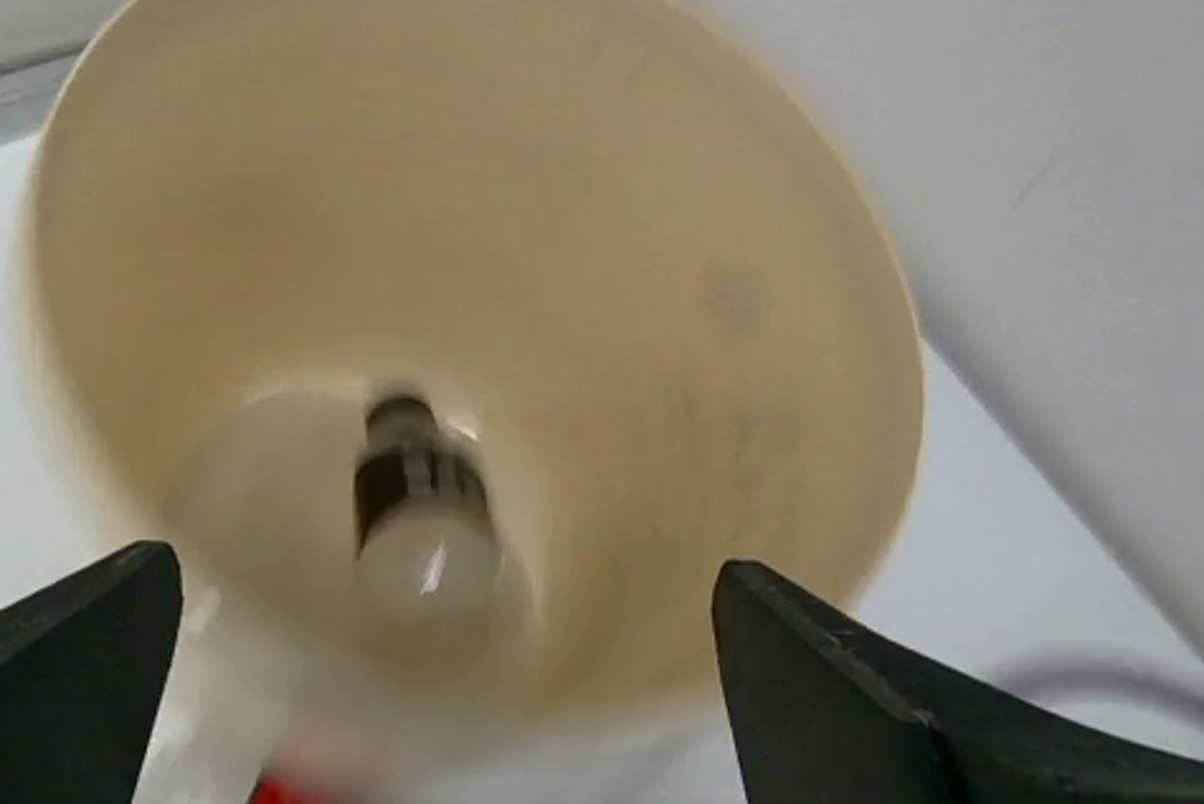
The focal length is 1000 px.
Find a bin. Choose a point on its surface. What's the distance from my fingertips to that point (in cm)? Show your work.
Where the fingertips would meet: pixel (440, 575), depth ≈ 14.9 cm
Bin: pixel (736, 353), depth ≈ 33.9 cm
Ahead = object depth - fingertip depth = 33.9 - 14.9 = 19.0 cm
Right of the fingertips ≈ 9.3 cm
Down from the fingertips ≈ -5.4 cm
Distance = √(ahead² + right² + down²) = √(19.0² + 9.3² + (-5.4)²) = 21.8 cm
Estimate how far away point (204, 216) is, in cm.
31.9
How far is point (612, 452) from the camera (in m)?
0.42
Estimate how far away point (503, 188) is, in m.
0.36
